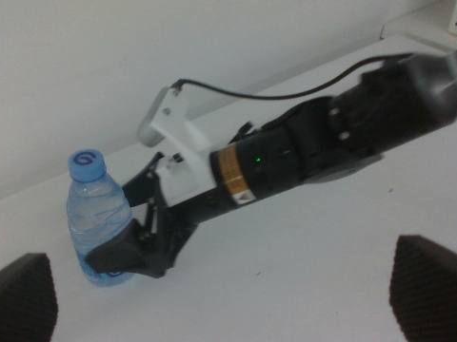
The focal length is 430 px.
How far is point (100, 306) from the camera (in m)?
0.476
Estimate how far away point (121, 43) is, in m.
0.625
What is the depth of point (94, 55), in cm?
61.3
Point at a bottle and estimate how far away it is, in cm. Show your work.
Location: (95, 214)
Opposite edges: (68, 218), (132, 218)
Apparent span = 132 - 68 = 64 px
Actual span: about 6.4 cm
Distance from the camera = focal length * actual span / apparent span = 430 * 6.4 / 64 = 43.0 cm
